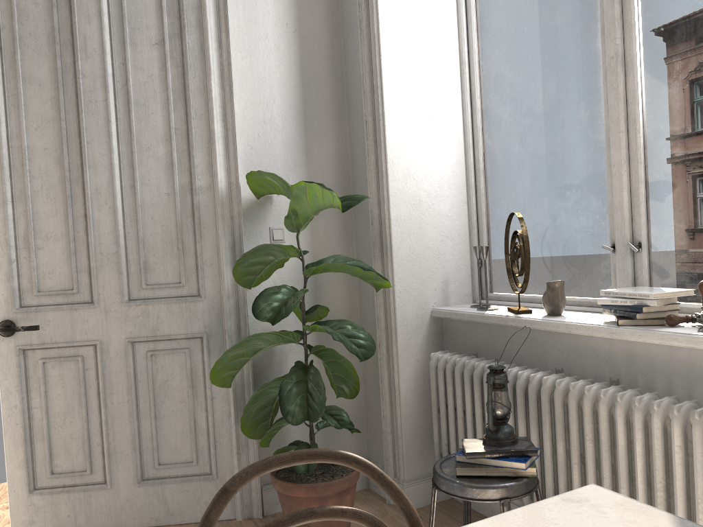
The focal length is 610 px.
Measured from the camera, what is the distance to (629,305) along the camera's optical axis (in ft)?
6.67

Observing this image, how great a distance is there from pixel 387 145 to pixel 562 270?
3.19 feet

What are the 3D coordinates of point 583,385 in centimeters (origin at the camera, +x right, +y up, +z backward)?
(79, -40, -208)

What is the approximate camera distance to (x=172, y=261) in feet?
9.41

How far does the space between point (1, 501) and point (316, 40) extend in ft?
9.77

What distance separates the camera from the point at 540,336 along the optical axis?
243 cm

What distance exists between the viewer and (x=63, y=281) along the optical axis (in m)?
2.83

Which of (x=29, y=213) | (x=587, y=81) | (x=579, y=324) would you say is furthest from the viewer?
(x=29, y=213)

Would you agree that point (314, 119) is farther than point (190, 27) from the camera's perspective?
Yes

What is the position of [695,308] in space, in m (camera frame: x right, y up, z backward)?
(1.17, -0.14, -2.08)

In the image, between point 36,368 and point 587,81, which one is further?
point 36,368

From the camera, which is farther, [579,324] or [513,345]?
[513,345]

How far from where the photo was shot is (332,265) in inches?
104

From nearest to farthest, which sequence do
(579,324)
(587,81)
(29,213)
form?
(579,324)
(587,81)
(29,213)

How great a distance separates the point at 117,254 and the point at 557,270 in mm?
1989

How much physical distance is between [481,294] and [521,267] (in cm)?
59

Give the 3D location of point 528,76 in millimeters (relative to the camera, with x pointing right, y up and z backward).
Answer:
(786, 856, -2708)

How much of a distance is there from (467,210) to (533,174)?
0.43 metres

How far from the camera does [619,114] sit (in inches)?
88.8

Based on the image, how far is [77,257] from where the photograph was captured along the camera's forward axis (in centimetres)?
283

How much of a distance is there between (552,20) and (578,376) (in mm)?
1479

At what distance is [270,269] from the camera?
287 cm

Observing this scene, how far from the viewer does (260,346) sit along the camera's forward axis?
104 inches
